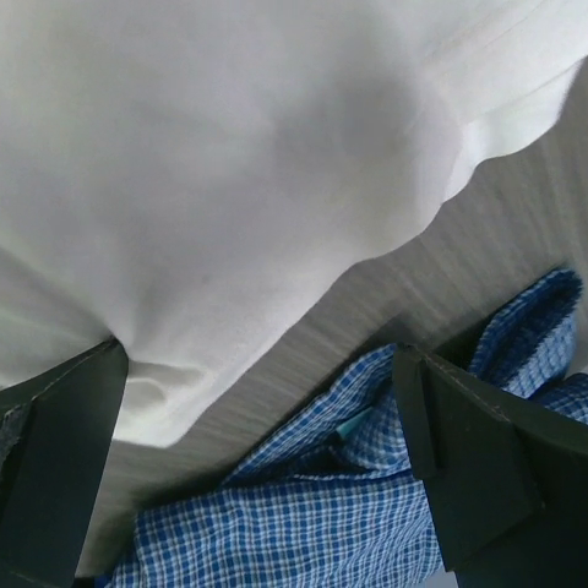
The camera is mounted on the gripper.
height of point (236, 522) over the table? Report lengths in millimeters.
around 23 mm
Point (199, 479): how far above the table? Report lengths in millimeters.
around 0 mm
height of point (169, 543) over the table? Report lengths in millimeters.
around 24 mm
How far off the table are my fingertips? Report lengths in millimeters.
around 19 mm
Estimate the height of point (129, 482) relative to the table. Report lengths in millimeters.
around 0 mm
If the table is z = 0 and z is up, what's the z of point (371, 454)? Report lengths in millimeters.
around 32 mm
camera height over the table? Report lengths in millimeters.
around 110 mm
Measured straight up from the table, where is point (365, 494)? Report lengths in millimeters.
around 37 mm
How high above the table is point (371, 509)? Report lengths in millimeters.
around 41 mm
